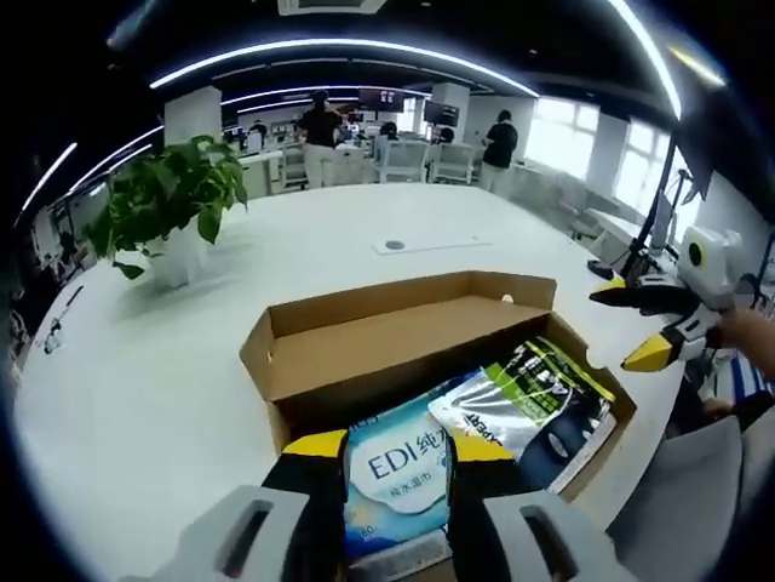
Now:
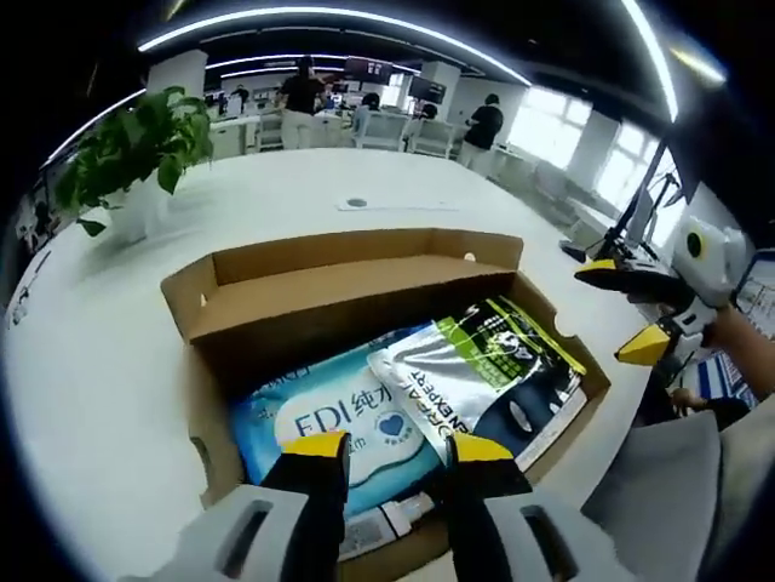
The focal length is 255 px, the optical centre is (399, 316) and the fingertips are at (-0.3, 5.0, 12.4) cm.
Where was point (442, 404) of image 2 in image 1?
[494, 441]
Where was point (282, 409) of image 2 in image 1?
[356, 452]
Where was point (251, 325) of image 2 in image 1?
[327, 386]
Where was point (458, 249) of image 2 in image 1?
[496, 291]
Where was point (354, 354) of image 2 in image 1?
[416, 402]
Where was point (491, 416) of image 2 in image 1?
[533, 447]
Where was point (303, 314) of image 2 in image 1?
[371, 374]
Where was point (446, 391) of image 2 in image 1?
[496, 428]
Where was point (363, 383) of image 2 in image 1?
[426, 427]
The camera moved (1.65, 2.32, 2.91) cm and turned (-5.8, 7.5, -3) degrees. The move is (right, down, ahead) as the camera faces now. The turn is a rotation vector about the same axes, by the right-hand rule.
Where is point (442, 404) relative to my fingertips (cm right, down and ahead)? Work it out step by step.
Match in image 1: (494, 441)
Lens distortion: too large to triangulate
Depth by eye ≈ 15.8 cm
Right of the camera ≈ 2.8 cm
Down from the camera ≈ 5.7 cm
From the fingertips = (right, down, depth) − fingertips = (2.8, 5.7, 15.8) − (-0.3, 5.0, 12.4) = (3.1, 0.7, 3.4) cm
Is that point where the fingertips would close? no
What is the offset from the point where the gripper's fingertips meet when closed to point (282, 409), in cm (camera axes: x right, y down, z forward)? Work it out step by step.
Match in image 1: (356, 452)
Lens distortion: too large to triangulate
Depth by eye ≈ 15.5 cm
Right of the camera ≈ -8.1 cm
Down from the camera ≈ 6.4 cm
From the fingertips = (right, down, depth) − fingertips = (-8.1, 6.4, 15.5) − (-0.3, 5.0, 12.4) = (-7.8, 1.4, 3.1) cm
Is that point where the fingertips would close? no
